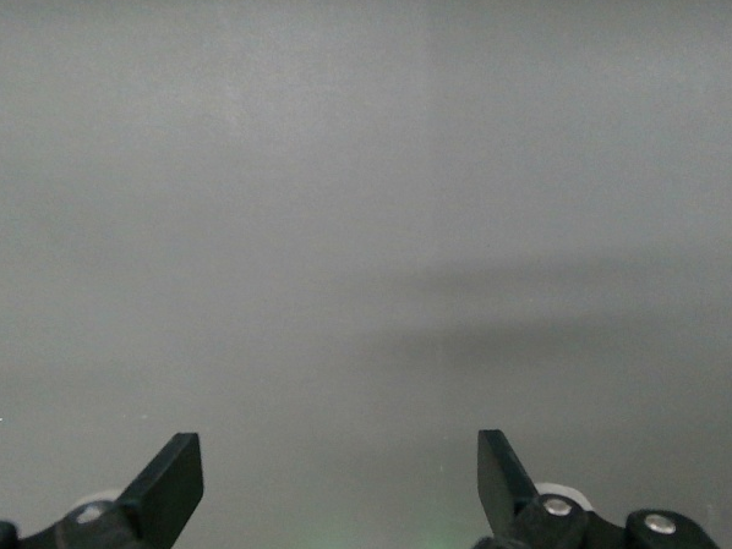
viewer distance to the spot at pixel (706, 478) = 24.0 in
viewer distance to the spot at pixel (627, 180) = 20.7 in
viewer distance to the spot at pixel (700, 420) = 23.3 in
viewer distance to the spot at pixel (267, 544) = 25.6 in
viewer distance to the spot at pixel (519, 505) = 4.4 in
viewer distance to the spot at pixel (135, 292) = 22.5 in
